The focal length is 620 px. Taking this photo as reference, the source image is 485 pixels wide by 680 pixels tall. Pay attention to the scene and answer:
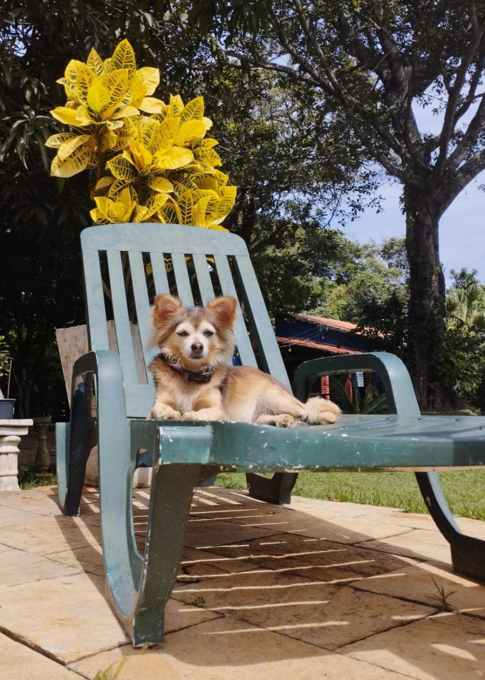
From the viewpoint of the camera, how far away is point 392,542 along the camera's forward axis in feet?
8.39

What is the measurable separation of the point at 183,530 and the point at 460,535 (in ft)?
3.83

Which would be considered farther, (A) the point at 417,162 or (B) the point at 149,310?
(A) the point at 417,162

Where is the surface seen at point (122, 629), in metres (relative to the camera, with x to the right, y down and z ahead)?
(-0.30, 0.73, 1.57)

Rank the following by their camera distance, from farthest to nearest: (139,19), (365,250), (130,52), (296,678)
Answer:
1. (365,250)
2. (139,19)
3. (130,52)
4. (296,678)

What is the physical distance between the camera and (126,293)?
3746 mm

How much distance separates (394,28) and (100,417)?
40.7 feet

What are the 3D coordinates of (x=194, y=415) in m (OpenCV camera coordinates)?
(-0.16, 0.25, 2.08)

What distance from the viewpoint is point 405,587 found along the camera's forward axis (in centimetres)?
197

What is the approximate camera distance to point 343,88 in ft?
40.3

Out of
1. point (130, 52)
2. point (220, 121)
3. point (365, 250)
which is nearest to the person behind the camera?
point (130, 52)

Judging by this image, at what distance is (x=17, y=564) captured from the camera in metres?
2.19

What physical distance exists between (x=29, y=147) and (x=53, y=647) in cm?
419

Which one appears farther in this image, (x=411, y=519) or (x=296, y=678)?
(x=411, y=519)

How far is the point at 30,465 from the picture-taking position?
639cm

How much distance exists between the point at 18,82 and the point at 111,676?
4646mm

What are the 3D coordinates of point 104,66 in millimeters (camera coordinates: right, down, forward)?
(-815, -1614, 3678)

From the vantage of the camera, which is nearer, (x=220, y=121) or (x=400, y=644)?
(x=400, y=644)

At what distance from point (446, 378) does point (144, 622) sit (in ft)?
42.5

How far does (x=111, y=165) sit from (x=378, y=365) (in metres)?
2.03

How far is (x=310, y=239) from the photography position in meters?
16.4

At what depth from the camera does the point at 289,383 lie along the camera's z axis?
10.1ft

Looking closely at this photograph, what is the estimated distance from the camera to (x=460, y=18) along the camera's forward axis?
11.2m
